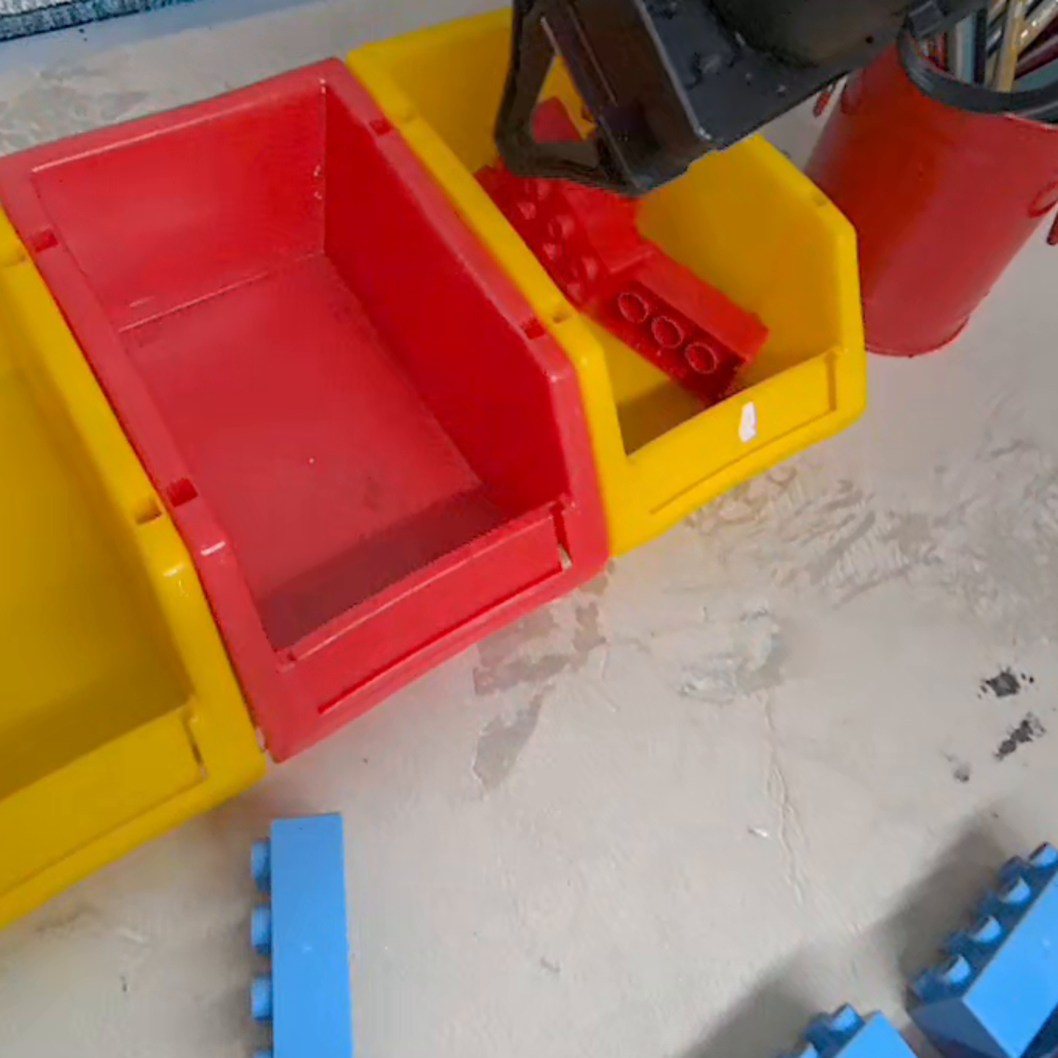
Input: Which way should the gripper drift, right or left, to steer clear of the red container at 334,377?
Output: Right.
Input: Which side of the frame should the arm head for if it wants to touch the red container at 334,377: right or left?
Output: Left.
